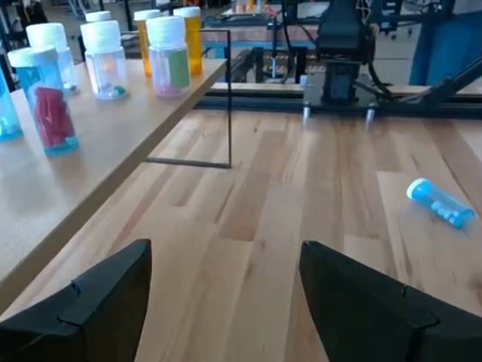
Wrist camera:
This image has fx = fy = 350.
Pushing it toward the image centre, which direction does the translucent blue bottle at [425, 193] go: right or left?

left

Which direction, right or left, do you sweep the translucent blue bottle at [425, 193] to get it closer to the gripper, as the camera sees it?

left

